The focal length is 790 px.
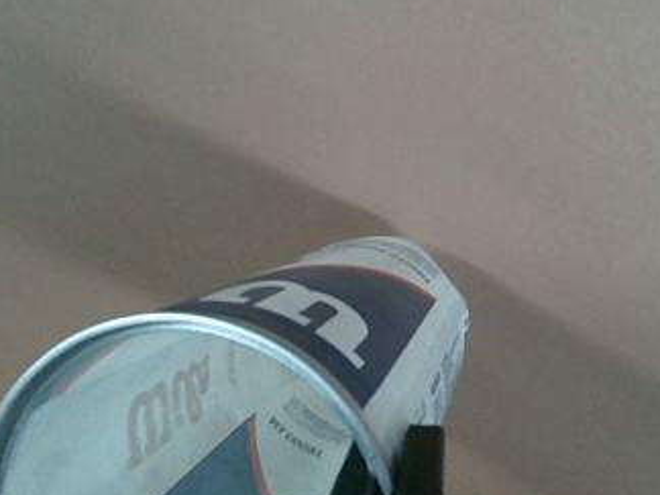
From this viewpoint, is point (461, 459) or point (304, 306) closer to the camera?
point (304, 306)

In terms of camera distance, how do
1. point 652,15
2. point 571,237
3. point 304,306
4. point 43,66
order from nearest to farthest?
1. point 304,306
2. point 652,15
3. point 571,237
4. point 43,66

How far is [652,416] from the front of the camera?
0.35m

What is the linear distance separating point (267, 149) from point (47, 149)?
0.10m

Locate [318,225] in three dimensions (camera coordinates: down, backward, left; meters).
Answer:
(-0.010, -0.352, 0.004)

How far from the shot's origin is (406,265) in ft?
0.86

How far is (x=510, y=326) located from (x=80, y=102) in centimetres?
21.2

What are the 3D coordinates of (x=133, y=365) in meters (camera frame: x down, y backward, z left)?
(0.028, -0.197, 0.045)

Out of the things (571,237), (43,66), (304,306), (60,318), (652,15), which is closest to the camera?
(304,306)

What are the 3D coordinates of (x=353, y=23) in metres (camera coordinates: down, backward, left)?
(-0.094, -0.328, -0.010)

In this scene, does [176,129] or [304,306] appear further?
[176,129]

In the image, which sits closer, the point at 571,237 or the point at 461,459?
the point at 571,237

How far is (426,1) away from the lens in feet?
1.05

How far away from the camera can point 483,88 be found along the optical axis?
0.33 meters

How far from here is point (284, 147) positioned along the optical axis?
34.6 centimetres

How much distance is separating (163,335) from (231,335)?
0.07 metres

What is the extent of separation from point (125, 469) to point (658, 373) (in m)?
0.24

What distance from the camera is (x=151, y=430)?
200mm

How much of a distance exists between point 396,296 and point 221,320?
6.9 centimetres

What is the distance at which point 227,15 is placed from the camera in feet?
1.10

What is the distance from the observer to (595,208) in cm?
32.8

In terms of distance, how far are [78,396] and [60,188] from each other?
0.21 meters

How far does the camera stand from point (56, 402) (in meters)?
0.18
